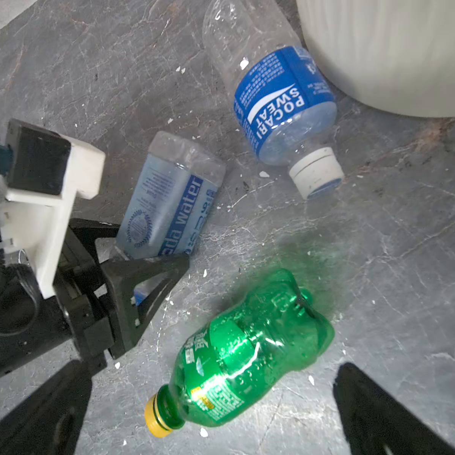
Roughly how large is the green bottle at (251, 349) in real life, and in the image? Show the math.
Real size ≈ 15.8 cm
Edge pixels: (149, 429), (311, 303)
Size in pixels = sqrt((311 - 149)^2 + (429 - 303)^2) = 205 px
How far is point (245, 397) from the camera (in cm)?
16.7
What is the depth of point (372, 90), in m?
0.175
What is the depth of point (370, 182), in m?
0.193
